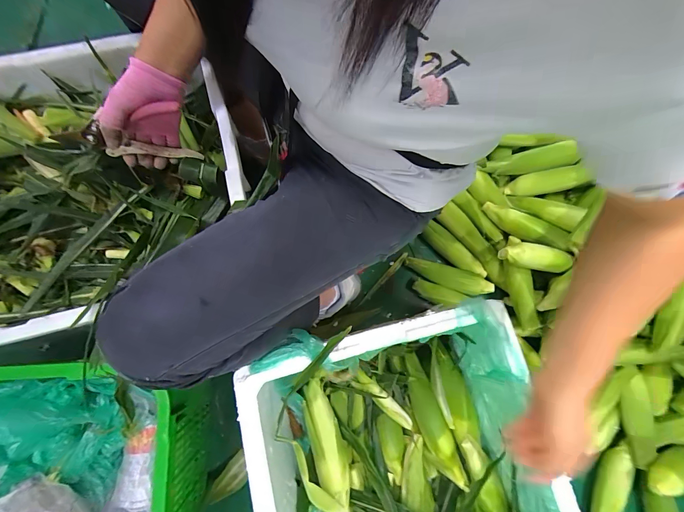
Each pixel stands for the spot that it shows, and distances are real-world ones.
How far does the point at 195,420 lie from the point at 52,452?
210mm

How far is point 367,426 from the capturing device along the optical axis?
0.664 meters

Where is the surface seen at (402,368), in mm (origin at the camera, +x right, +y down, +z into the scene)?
(135, 253, 698)

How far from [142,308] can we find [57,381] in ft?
1.158

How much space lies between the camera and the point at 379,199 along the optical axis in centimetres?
42.2

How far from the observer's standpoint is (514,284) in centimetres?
74.3

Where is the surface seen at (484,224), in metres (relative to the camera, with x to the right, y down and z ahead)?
(0.374, -0.082, 0.813)

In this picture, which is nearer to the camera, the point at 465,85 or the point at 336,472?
the point at 465,85

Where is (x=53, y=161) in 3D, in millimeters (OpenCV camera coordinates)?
(-477, -157, 513)

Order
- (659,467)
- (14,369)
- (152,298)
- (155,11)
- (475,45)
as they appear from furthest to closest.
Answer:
(659,467)
(14,369)
(155,11)
(152,298)
(475,45)

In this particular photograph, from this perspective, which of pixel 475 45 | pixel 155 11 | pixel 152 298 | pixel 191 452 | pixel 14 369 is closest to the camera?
pixel 475 45

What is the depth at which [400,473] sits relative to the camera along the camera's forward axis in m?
0.631

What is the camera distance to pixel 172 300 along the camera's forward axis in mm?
322

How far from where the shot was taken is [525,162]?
80.7cm

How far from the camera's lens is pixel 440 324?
493mm

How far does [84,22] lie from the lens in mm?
990

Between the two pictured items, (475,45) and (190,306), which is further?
(190,306)

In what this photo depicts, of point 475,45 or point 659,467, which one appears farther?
point 659,467

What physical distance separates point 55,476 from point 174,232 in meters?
0.414

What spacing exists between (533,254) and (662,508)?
642mm

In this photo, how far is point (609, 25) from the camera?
120mm

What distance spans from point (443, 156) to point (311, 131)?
16.2cm

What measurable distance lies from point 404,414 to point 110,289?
586 millimetres
